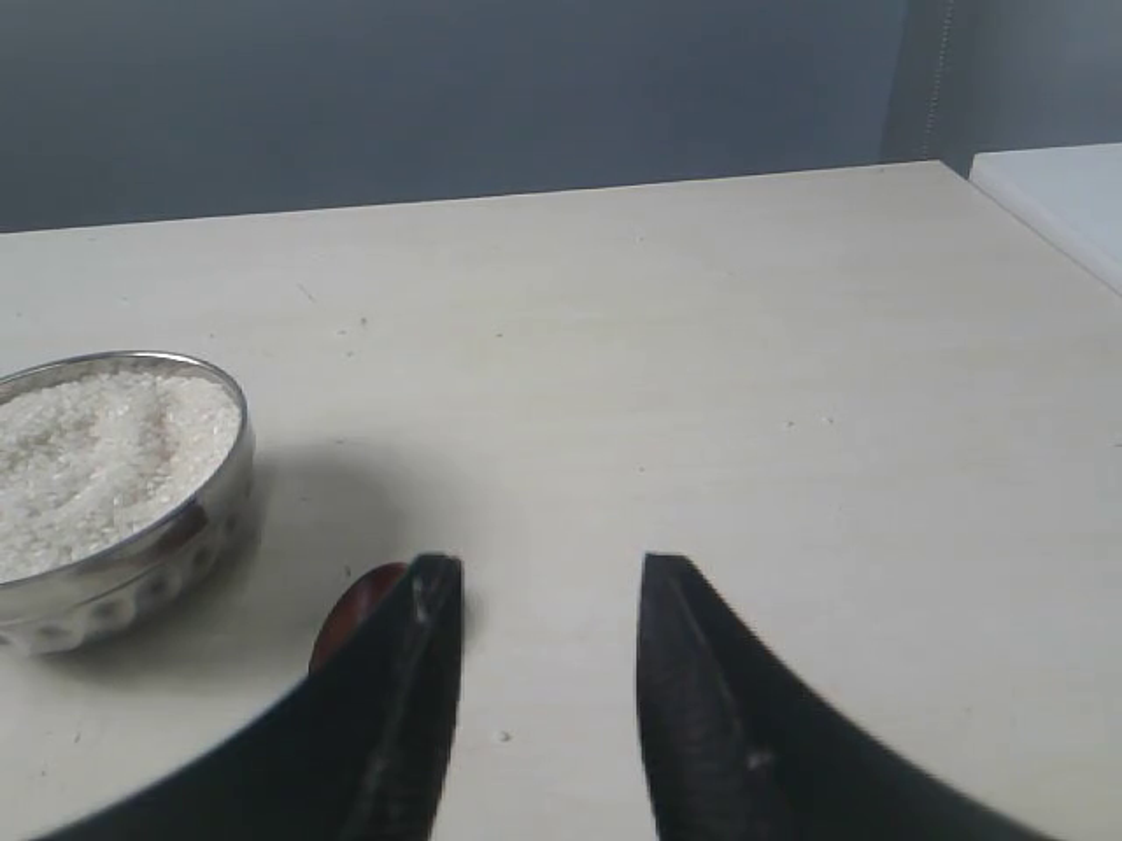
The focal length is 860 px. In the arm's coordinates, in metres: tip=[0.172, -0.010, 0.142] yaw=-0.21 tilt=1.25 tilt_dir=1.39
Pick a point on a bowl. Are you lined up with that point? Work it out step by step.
Bowl: at (121, 496)
Spot straight below the gripper: below the picture
Gap right in the picture: about -0.167 m
Gap up in the picture: about 0.151 m
Picture right, in the arm's axes = (cos(yaw), sin(yaw)) = (cos(-0.21), sin(-0.21)) = (0.978, -0.208)
Picture up, in the arm's axes = (-sin(yaw), cos(yaw)) = (0.208, 0.978)
Move = gap right * picture right + gap up * picture up = -0.167 * (0.978, -0.208) + 0.151 * (0.208, 0.978) = (-0.132, 0.182) m
Goal = tip + move = (0.172, -0.010) + (-0.132, 0.182) = (0.040, 0.172) m
Distance to move = sqrt((-0.132)^2 + 0.182^2) = 0.225 m
Lined up (within 0.02 m)? 0.225 >= 0.02, so no
